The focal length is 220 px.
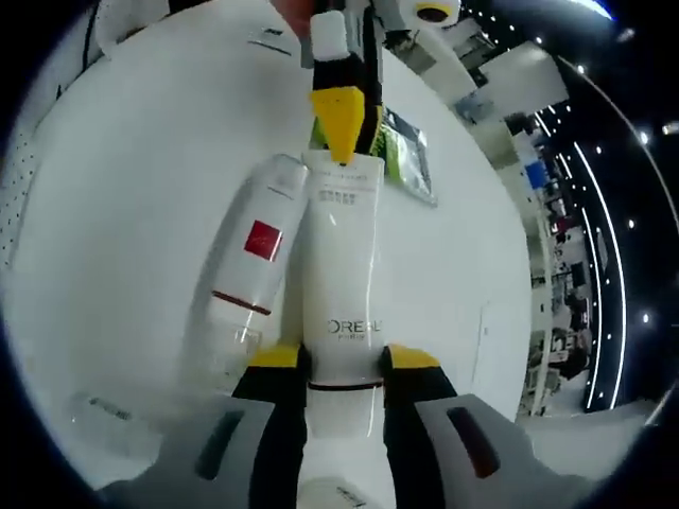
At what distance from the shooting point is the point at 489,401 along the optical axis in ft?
0.918

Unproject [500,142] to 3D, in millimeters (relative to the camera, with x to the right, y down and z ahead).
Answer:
(2277, -1559, 2395)

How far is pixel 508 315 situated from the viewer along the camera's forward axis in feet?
1.233

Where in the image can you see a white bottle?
(253,266)

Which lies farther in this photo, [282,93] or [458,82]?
[458,82]

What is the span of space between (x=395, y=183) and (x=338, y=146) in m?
0.099

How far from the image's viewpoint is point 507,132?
7.236 feet

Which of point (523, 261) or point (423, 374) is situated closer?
point (423, 374)

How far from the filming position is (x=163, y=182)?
0.095 metres

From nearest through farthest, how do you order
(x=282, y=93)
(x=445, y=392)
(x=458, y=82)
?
(x=445, y=392) → (x=282, y=93) → (x=458, y=82)

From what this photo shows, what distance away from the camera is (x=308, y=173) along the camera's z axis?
0.130m

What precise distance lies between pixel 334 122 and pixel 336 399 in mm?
169

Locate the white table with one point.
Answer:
(127, 159)

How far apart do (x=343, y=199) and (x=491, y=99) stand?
4619mm

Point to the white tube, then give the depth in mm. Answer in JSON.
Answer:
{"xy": [342, 278], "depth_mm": 120}

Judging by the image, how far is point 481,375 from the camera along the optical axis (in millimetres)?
260

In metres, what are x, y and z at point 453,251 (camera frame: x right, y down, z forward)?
(0.135, 0.003, 0.253)

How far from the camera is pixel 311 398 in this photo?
117mm

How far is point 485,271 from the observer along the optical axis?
0.312 m

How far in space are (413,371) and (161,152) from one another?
18.0 centimetres
